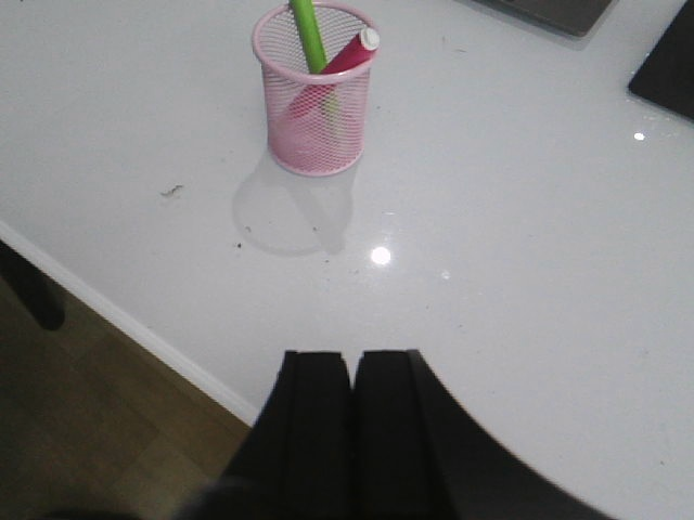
Locate a green pen with one point. Not visible? Then just say "unknown". -> [307, 31]
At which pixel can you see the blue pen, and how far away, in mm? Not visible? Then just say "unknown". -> unknown
Find the magenta pen and give the pixel. Not visible? Then just say "unknown". -> [349, 54]
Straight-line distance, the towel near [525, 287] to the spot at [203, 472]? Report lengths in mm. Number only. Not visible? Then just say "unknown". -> unknown
